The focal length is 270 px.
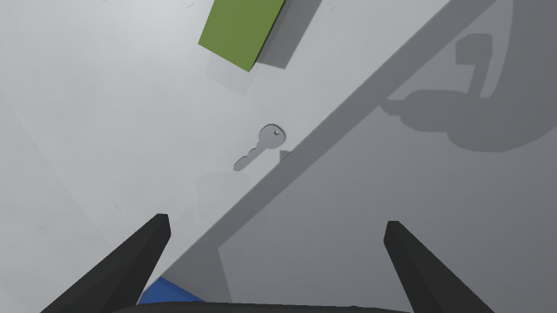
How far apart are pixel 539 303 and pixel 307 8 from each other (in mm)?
1845

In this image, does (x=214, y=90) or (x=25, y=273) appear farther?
(x=25, y=273)

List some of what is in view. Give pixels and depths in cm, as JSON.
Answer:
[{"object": "key", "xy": [264, 143], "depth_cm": 20.9}]

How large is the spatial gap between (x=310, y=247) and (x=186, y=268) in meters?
0.572

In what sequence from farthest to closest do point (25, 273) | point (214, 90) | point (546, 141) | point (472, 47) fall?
point (546, 141), point (472, 47), point (25, 273), point (214, 90)

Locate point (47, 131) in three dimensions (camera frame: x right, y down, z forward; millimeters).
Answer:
(-181, -19, 212)

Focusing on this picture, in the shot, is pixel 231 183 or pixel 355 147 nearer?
pixel 231 183

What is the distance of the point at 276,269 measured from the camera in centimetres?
122.2

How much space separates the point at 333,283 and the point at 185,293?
70.2 cm

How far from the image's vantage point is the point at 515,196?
1020 mm

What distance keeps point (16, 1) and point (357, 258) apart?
4.126 feet

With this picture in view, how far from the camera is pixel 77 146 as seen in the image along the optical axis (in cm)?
21.7

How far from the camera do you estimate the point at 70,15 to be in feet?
0.573

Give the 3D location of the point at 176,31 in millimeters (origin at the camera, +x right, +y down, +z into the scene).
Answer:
(-67, -82, 178)

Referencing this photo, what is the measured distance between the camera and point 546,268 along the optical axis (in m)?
1.185

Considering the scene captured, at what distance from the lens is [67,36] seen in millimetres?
180

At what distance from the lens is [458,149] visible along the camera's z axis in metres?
0.939

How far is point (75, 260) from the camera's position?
276 mm
